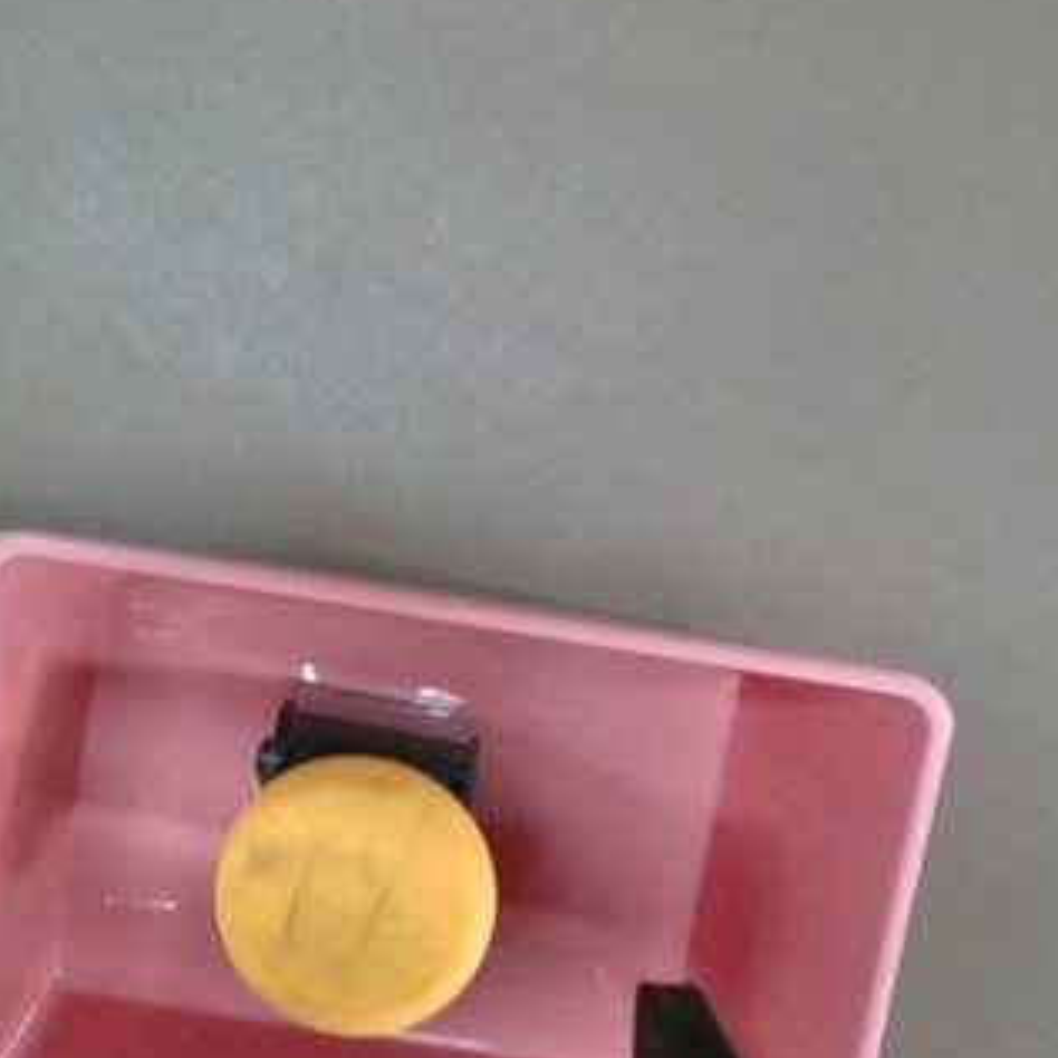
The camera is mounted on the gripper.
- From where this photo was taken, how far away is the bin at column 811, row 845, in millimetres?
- 222 mm
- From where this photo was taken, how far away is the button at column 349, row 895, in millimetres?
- 176 mm
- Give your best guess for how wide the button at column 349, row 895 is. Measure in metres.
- 0.039 m
